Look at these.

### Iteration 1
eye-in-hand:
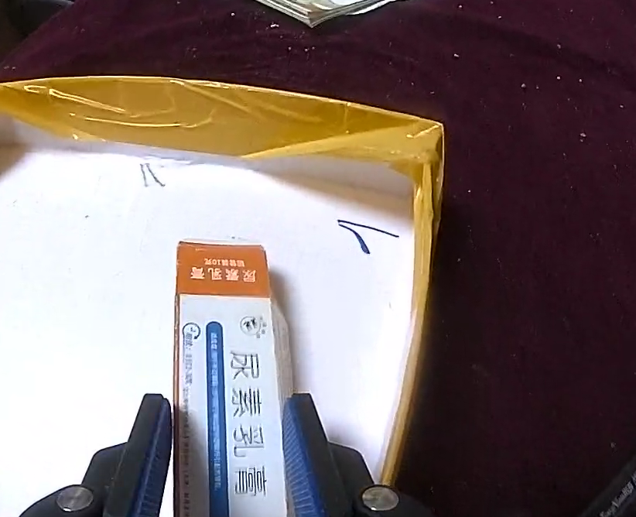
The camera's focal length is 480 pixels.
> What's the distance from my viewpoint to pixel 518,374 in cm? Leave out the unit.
15.0
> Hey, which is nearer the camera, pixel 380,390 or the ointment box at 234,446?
ointment box at 234,446
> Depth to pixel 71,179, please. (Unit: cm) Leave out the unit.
19.0
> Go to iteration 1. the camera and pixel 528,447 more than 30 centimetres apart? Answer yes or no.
no
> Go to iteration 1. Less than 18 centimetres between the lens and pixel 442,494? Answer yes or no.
yes

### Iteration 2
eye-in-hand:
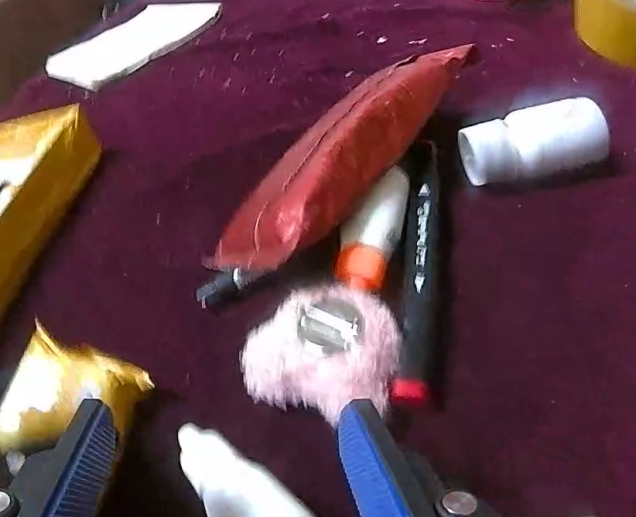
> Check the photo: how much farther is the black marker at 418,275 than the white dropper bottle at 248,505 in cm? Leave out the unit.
5.1
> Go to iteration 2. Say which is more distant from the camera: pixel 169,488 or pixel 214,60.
pixel 214,60
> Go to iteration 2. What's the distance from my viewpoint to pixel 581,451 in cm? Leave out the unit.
13.7
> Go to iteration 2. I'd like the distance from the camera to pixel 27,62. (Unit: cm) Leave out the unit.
122.0
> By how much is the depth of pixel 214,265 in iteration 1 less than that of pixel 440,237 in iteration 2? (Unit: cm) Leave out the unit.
6.7
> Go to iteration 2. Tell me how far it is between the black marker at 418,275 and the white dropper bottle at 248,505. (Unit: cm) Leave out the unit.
10.3
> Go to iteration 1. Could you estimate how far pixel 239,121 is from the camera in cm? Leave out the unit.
17.4
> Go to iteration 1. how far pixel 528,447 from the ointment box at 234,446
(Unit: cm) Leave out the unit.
9.5
